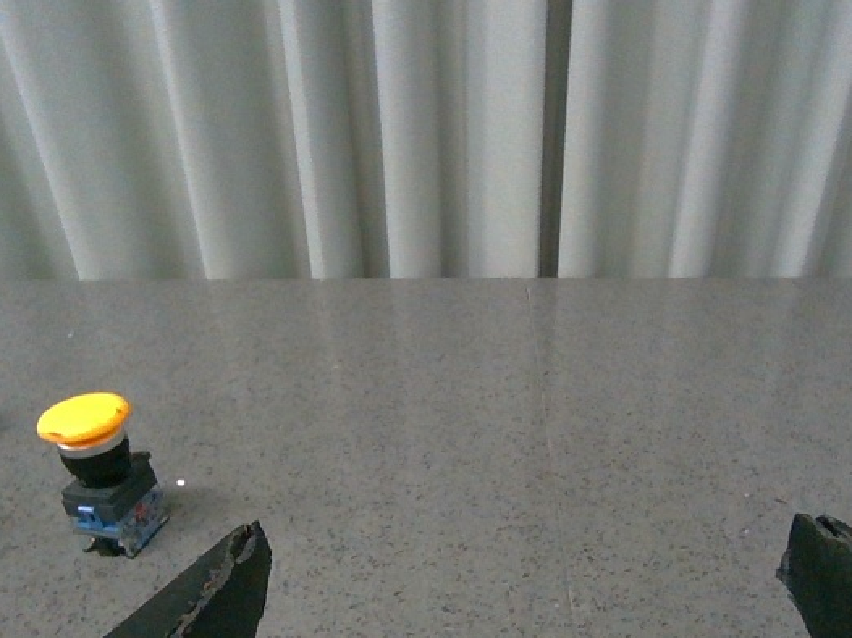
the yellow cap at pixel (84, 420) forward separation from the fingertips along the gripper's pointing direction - 15 cm
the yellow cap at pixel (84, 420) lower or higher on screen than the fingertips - higher
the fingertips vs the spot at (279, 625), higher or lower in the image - higher
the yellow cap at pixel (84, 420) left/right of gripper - left
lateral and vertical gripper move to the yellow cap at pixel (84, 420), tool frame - left by 17 cm, then down by 8 cm
